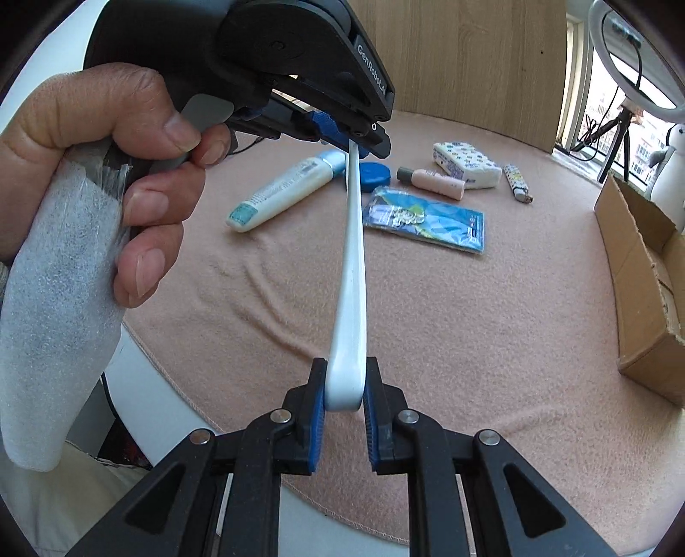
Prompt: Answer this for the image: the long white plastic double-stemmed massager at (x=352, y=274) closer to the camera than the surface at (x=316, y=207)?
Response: yes

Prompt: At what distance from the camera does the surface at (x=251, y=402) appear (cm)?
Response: 14.5 centimetres

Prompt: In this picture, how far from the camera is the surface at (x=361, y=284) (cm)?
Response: 11.3 centimetres

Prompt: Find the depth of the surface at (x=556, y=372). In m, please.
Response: 0.129 metres

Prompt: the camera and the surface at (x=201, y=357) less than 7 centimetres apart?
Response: no

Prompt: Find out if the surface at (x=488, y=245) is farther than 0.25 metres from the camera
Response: no

